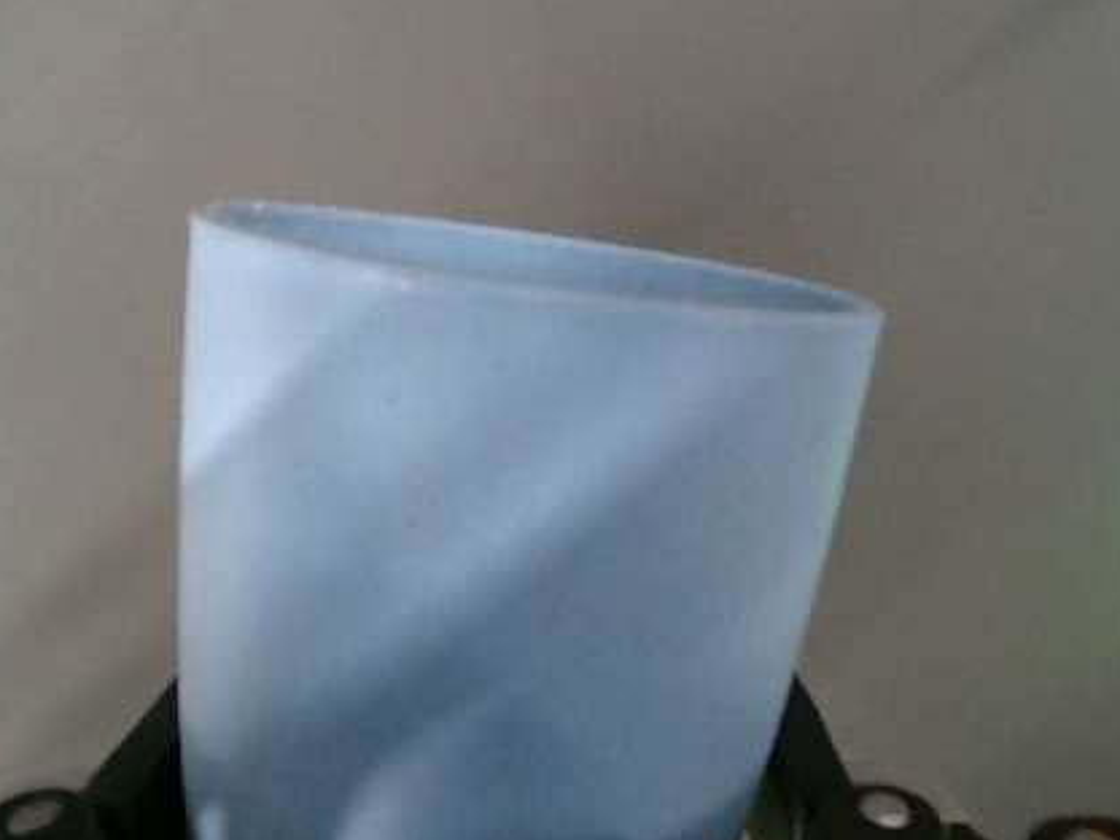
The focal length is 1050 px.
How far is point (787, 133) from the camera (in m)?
0.498
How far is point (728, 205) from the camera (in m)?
0.521
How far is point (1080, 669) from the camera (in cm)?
67.4
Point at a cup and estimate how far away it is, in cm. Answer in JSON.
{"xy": [510, 480], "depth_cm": 8.9}
